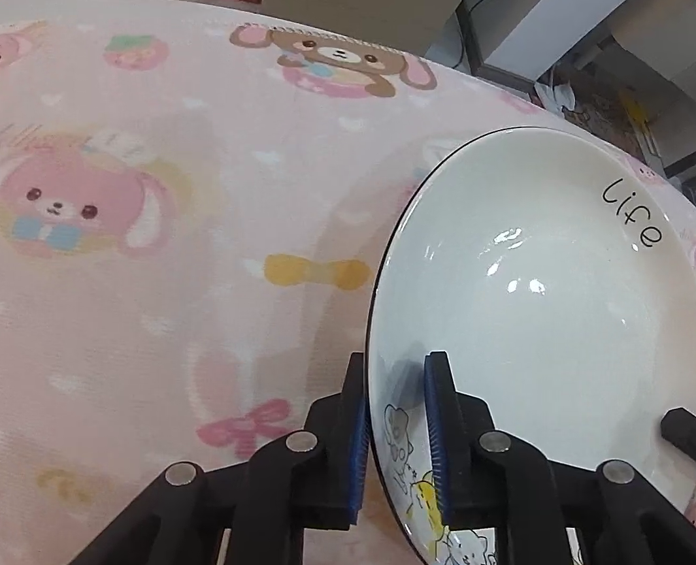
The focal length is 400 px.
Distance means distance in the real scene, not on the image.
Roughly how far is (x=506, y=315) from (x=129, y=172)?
152 millimetres

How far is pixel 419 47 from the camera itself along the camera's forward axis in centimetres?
104.2

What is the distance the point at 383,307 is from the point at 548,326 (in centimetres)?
8.4

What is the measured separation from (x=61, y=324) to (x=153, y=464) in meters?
0.05

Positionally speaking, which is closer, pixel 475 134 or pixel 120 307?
pixel 120 307

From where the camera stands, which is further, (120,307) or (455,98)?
(455,98)

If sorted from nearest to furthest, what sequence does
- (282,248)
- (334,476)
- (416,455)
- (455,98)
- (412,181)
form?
(334,476) → (416,455) → (282,248) → (412,181) → (455,98)

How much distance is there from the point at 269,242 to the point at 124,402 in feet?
0.23

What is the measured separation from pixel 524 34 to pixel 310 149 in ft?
4.20

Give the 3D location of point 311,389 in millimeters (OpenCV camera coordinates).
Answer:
(-12, 34, 125)

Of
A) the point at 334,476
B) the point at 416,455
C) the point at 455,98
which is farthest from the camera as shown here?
the point at 455,98

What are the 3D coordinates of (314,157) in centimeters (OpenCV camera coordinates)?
(-1.3, -4.7, 14.6)

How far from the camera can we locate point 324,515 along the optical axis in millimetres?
67

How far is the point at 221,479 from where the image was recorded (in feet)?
0.25

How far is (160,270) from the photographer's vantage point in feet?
0.39

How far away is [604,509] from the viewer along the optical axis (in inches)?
2.14

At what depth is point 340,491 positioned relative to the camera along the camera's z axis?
70 mm

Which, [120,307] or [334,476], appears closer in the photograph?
[334,476]

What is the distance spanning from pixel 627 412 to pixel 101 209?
0.24 m

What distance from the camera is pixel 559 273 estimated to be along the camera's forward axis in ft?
0.53

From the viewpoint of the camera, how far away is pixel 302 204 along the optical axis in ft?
0.46

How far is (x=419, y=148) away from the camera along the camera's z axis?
0.532 feet

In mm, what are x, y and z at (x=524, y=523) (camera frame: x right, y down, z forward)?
(28, 41, 54)
